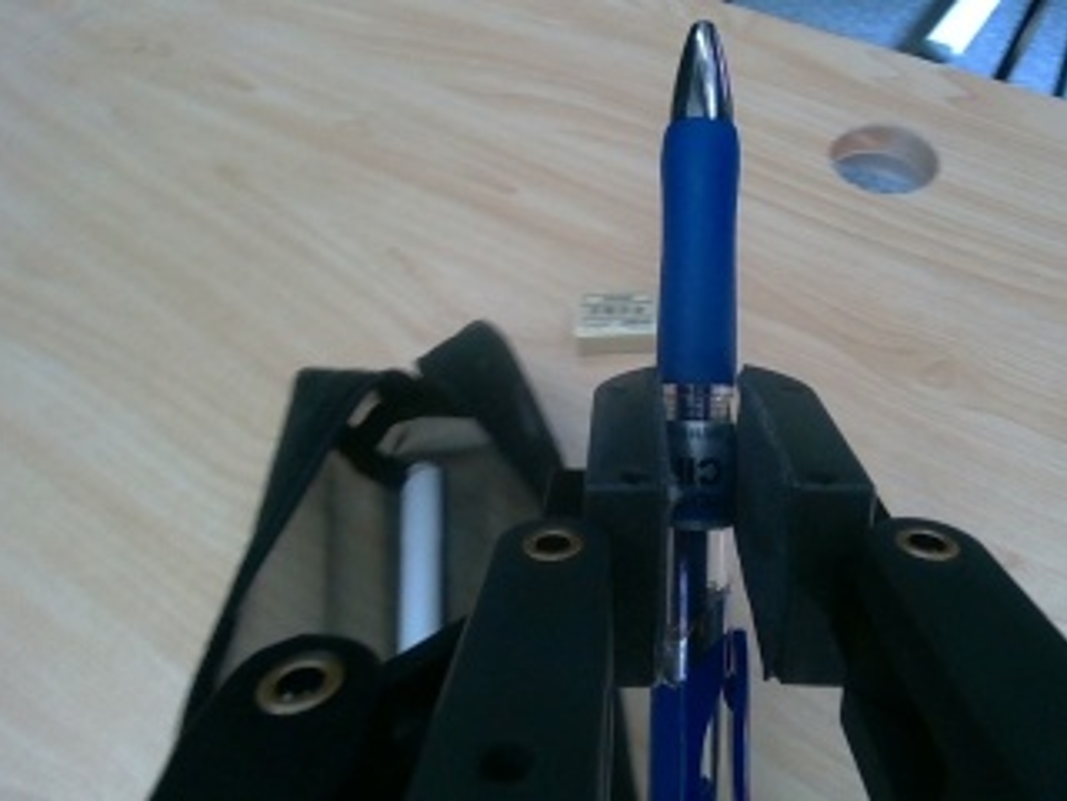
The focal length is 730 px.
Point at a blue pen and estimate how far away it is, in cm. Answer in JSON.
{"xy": [701, 675], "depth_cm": 9.5}
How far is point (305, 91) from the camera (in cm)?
39.1
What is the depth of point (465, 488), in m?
0.255
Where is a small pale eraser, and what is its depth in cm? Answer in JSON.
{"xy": [615, 325], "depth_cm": 27.7}
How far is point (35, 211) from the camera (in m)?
0.348
